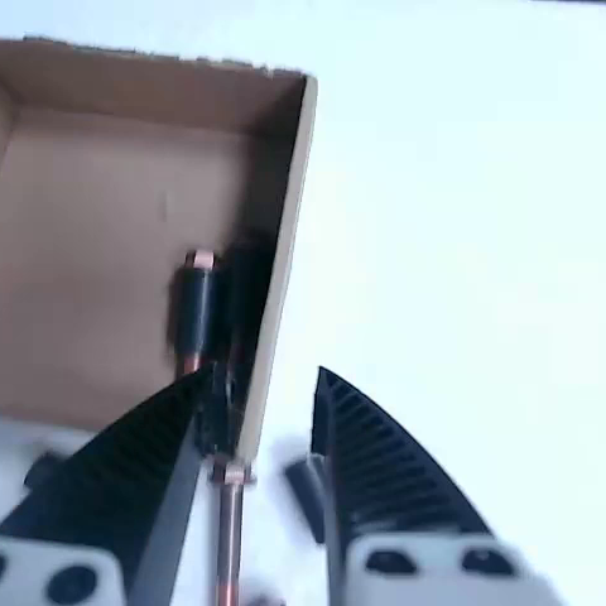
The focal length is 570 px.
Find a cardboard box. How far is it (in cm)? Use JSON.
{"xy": [71, 167], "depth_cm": 27.5}
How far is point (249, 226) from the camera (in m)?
0.26
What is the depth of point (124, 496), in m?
0.09
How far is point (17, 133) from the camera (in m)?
0.28
